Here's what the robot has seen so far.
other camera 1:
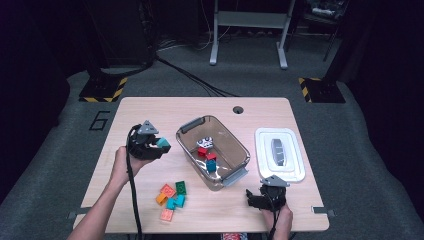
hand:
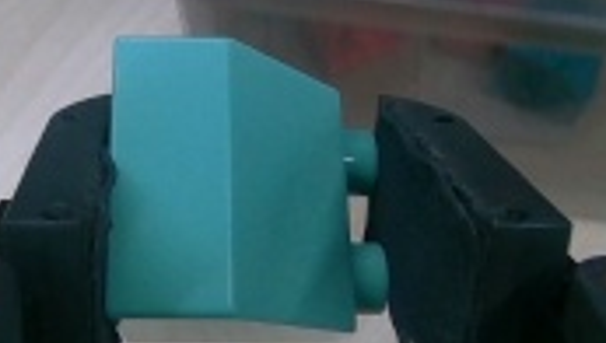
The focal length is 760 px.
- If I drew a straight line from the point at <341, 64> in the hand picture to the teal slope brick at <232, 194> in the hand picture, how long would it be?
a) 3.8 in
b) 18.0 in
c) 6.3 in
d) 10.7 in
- a)
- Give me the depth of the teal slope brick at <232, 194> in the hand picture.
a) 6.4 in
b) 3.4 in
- b)
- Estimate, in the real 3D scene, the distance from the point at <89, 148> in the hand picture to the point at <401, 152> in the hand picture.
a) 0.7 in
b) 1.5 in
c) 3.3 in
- b)
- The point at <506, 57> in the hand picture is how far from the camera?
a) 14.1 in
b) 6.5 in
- b)
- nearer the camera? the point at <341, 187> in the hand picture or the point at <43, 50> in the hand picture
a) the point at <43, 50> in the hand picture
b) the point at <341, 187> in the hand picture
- b)
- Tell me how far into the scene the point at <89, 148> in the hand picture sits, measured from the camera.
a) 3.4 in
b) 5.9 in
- a)
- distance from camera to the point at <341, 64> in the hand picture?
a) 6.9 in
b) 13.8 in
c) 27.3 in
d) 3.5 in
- a)
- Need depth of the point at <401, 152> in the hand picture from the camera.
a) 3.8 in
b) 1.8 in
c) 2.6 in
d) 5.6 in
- a)
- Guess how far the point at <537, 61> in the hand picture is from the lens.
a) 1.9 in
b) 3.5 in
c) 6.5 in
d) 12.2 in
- c)
